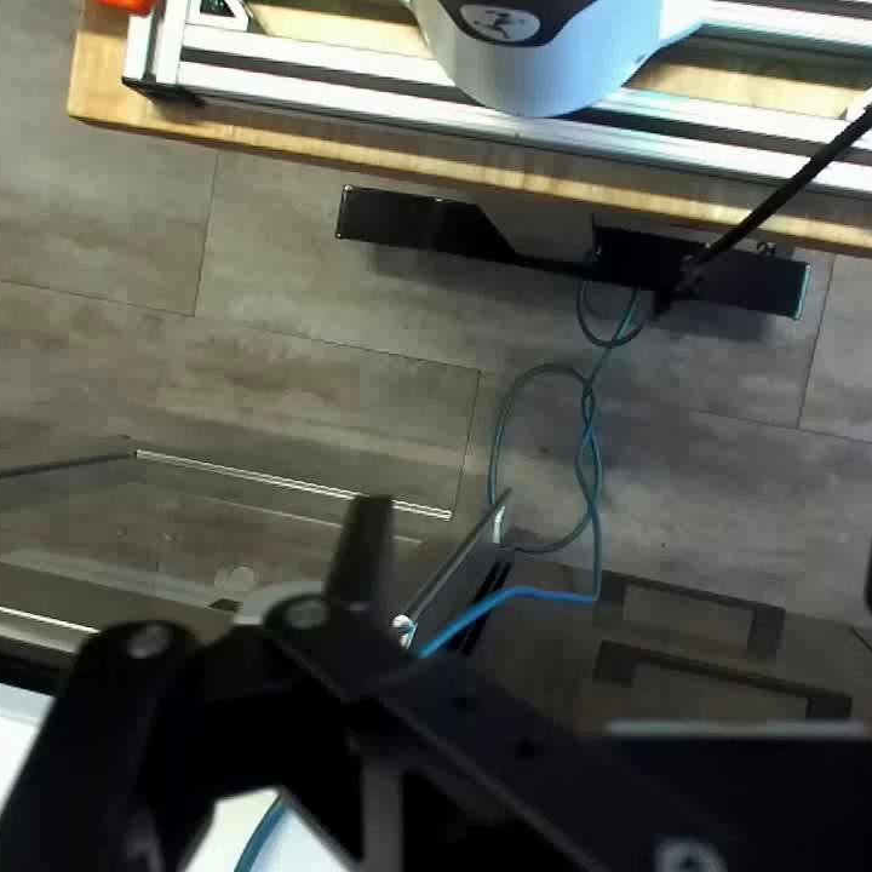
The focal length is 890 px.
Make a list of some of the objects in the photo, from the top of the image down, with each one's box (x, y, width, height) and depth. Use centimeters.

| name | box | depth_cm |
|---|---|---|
| black metal bar | [337, 185, 473, 134] | 116.8 |
| black metal bar | [377, 490, 133, 137] | 90.8 |

